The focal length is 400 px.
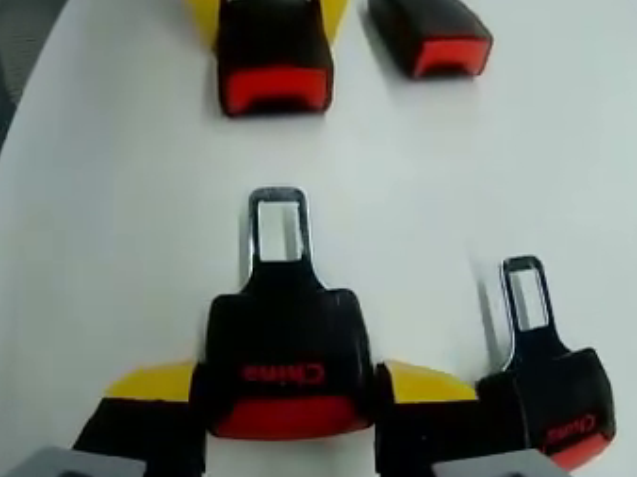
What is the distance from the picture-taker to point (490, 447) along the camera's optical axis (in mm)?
71

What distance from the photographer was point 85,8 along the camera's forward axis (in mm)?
216

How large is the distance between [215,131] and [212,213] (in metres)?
0.045

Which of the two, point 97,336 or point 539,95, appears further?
point 539,95

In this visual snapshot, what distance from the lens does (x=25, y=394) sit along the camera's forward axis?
0.383 ft

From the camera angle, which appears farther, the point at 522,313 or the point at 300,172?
the point at 300,172

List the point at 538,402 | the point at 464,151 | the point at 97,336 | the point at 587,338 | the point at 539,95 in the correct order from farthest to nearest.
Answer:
the point at 539,95 > the point at 464,151 > the point at 587,338 > the point at 97,336 > the point at 538,402

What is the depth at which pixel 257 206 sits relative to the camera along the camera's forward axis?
0.511ft

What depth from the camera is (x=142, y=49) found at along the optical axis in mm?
200

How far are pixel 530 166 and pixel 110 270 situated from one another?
0.212 m

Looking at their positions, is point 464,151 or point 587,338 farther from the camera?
point 464,151

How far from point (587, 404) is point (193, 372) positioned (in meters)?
0.132

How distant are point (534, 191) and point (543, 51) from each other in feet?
0.472

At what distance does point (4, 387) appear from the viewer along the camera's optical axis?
116 millimetres

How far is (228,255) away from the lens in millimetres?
154

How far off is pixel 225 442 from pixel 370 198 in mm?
114

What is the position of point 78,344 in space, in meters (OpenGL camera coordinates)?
(-0.090, -0.043, -0.130)

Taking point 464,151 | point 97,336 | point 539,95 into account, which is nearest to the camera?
point 97,336

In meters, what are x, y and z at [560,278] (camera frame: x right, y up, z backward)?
(0.117, -0.022, -0.168)

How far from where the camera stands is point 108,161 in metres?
0.165

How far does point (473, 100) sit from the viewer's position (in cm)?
21.0

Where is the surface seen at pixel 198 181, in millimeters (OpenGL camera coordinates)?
(-52, 24, -167)

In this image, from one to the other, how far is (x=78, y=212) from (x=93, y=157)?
3.0 centimetres
